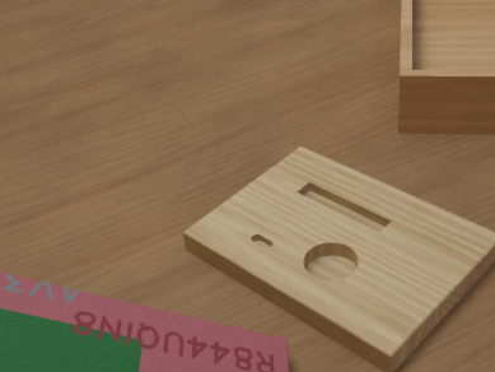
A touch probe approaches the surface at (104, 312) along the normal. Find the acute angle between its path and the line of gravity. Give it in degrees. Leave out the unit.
26
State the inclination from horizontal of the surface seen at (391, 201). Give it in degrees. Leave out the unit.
0
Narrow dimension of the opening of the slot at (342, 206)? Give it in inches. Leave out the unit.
0.3
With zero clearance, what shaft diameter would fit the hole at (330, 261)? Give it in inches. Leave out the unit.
0.8
